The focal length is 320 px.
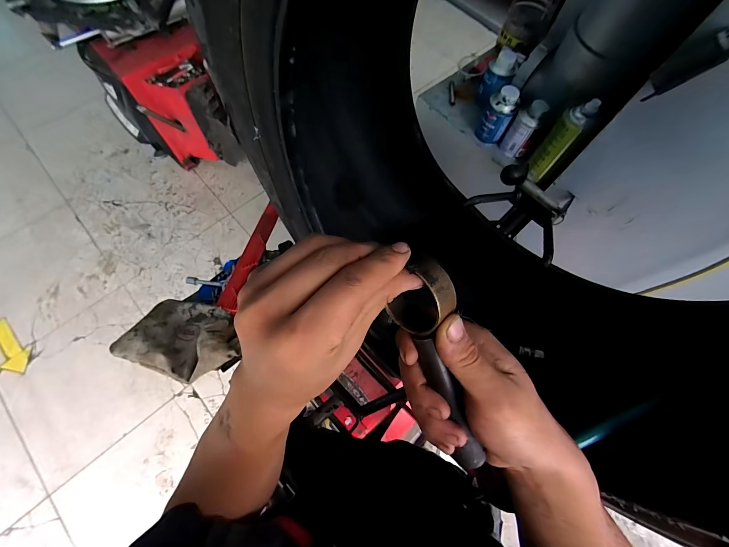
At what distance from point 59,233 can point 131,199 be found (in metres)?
0.37

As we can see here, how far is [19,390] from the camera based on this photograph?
1354 millimetres

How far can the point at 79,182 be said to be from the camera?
1728 millimetres

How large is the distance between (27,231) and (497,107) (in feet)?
7.26

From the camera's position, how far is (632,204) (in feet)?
1.79

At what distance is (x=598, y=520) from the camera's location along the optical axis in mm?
232

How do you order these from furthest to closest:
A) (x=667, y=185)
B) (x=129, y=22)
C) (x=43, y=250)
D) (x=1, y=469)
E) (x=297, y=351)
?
(x=43, y=250) > (x=1, y=469) > (x=129, y=22) > (x=667, y=185) > (x=297, y=351)

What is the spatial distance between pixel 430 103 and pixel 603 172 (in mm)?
410

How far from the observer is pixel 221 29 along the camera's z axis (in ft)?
0.78

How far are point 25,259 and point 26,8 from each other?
1.07 metres

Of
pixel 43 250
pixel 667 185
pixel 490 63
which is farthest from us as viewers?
pixel 43 250

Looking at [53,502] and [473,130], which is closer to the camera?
[473,130]

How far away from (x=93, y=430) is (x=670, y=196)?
197.9 cm

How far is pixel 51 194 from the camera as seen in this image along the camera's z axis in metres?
1.69

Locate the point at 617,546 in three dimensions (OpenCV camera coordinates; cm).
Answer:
(19.5, 21.1, 24.5)

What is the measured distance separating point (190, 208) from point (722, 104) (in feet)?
6.25

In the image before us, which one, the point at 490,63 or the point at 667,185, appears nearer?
the point at 667,185

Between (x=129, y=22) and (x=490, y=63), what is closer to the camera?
(x=490, y=63)

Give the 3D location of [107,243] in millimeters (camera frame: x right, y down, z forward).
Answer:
(-1303, -152, 1613)

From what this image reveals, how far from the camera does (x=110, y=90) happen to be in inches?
57.99

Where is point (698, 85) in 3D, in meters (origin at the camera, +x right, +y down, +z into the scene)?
(0.418, -0.235, 0.399)

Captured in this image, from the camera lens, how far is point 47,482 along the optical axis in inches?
48.78

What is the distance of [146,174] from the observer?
175.4 centimetres
